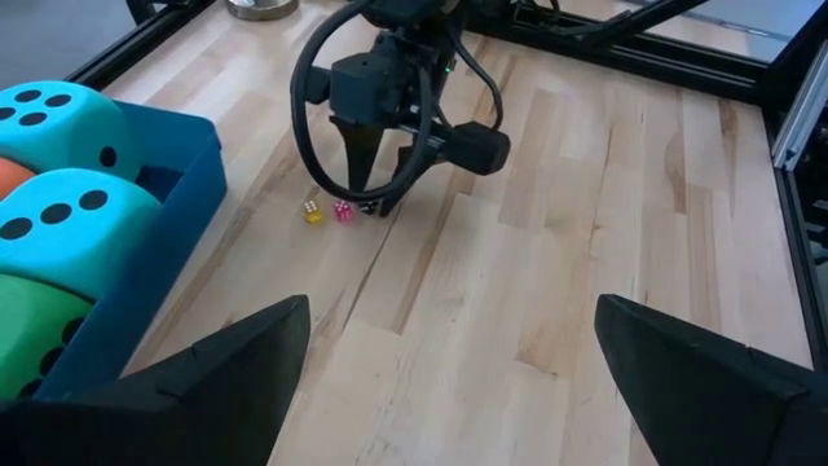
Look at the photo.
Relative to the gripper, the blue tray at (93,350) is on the left.
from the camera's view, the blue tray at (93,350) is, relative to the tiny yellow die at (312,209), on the left.
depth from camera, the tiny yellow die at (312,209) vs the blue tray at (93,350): farther
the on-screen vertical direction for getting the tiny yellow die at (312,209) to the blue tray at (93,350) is down
